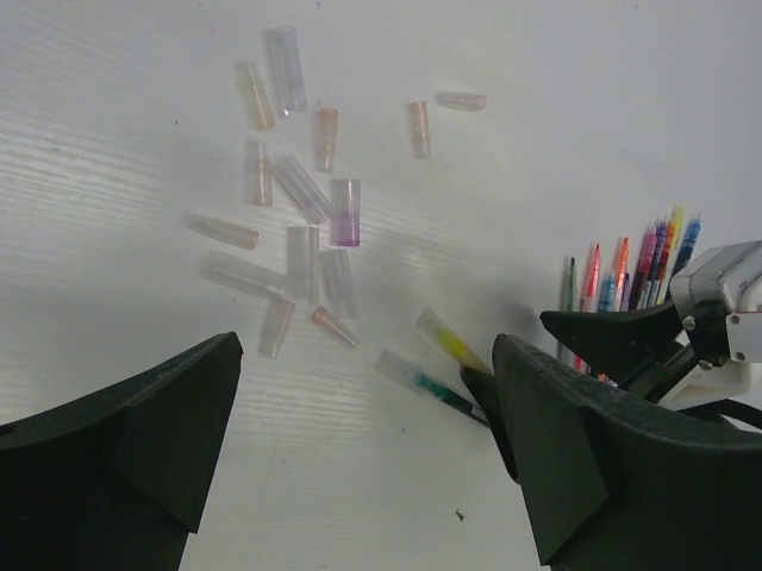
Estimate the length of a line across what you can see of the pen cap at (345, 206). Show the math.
Actual span ≈ 3.8 cm
Opposite edges: (345, 179), (345, 245)
Span in pixels = 245 − 179 = 66 px
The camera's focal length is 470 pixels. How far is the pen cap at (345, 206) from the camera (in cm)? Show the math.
Depth = focal length × actual span ÷ span in pixels = 470 × 3.8 ÷ 66 = 27.1 cm
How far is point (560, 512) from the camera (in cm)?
9.8
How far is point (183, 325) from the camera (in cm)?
23.4
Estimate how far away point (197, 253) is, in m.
0.234
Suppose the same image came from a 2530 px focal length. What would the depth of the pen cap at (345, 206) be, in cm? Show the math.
Depth = focal length × actual span ÷ span in pixels = 2530 × 3.8 ÷ 66 = 145.7 cm
